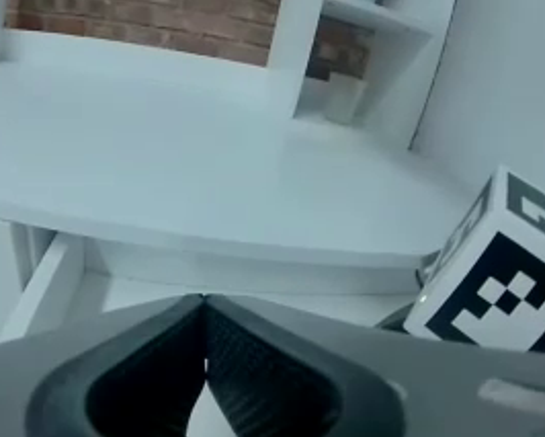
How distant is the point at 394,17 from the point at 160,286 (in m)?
0.604

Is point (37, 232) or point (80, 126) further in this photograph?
point (80, 126)

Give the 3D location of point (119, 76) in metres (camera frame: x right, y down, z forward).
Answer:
(-0.352, -0.325, 0.609)

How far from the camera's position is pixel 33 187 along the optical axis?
0.203 metres

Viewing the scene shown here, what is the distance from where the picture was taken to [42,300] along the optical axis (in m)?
0.189

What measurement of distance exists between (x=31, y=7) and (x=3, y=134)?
634 millimetres

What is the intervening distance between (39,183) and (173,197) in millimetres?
115

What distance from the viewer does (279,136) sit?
0.494 meters

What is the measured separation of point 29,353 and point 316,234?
9.25 inches

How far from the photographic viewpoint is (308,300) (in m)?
0.397

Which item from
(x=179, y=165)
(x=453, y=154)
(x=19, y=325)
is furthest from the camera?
(x=453, y=154)

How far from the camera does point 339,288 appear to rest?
408 millimetres

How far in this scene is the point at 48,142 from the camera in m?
0.266

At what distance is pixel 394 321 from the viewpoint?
0.738 feet

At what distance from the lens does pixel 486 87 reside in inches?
31.28

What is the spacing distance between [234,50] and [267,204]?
0.636 m

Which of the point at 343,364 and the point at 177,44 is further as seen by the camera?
the point at 177,44

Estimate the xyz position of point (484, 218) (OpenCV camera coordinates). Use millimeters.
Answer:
(87, 3, 120)

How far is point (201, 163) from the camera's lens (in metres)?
0.330

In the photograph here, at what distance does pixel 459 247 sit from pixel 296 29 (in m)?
0.548

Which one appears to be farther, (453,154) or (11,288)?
(453,154)

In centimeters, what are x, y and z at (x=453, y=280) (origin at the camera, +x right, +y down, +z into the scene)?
(7.6, 2.8, 12.9)

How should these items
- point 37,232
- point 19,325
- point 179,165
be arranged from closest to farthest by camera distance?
1. point 19,325
2. point 37,232
3. point 179,165
